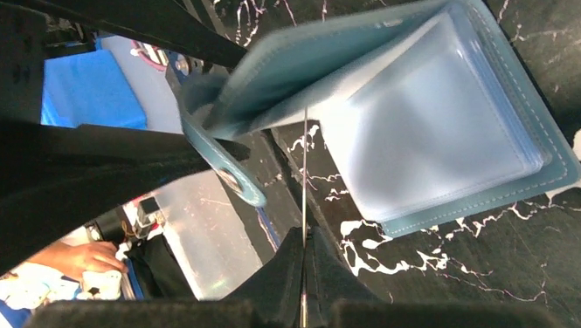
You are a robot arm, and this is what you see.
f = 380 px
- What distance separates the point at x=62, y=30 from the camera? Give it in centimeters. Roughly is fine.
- 30 cm or so.
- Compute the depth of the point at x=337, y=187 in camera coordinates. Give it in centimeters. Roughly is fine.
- The point at x=337, y=187 sits about 24 cm away.
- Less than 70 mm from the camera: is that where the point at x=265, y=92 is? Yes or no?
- no
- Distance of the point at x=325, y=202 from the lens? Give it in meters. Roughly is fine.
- Depth: 0.26 m.
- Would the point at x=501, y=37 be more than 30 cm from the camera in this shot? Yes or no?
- no
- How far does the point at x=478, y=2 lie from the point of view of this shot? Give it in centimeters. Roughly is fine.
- Around 13 cm.
